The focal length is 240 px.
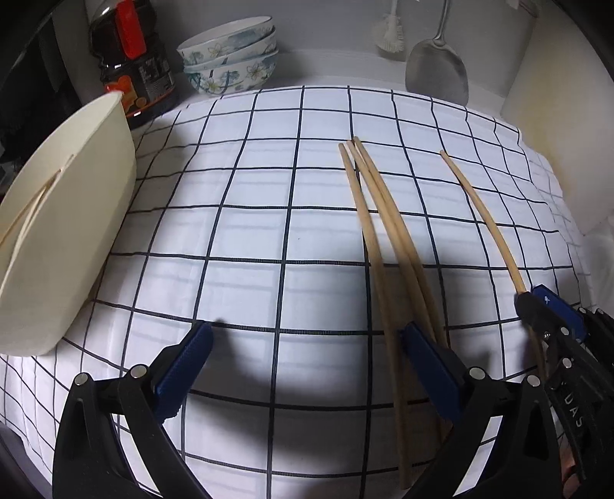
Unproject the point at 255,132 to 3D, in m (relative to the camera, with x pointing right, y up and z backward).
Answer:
(-0.046, 0.113, -0.189)

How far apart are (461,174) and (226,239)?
20.1 centimetres

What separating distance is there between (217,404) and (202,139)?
0.214m

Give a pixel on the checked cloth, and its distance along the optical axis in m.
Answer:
[245, 230], 0.143 m

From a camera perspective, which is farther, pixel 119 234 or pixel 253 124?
pixel 253 124

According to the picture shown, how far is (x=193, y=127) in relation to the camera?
194 millimetres

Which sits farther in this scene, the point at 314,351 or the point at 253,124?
the point at 253,124

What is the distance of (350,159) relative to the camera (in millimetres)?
171

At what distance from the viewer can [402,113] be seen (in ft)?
0.634

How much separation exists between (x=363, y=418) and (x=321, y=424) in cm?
2.1

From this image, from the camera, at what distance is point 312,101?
19.5cm

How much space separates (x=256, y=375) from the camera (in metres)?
0.104

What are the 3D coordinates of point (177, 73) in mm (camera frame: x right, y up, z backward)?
(-200, 284, -239)

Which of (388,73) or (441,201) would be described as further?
(388,73)

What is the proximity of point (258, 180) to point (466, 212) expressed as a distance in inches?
6.30

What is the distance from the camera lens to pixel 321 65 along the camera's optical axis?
0.260 m

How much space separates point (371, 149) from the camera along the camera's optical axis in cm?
17.9

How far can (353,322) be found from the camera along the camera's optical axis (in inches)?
4.58

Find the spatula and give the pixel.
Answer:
(438, 73)
